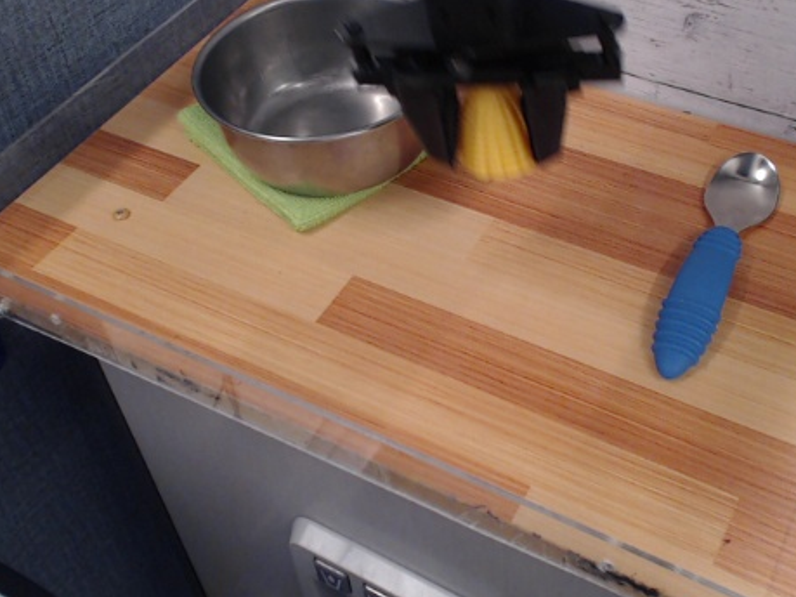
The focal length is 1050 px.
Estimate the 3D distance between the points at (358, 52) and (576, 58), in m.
0.081
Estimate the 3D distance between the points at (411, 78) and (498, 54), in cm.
3.4
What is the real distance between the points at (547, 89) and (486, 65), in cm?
2.5
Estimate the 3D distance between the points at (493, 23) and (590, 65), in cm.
4.3
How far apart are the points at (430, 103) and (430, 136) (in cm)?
2.0
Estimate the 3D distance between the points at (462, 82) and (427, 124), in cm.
2.1
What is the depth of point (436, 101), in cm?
39.2
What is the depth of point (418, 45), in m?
0.374
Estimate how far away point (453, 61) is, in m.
0.391
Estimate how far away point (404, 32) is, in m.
0.377
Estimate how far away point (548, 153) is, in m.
0.412
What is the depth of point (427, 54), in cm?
39.4
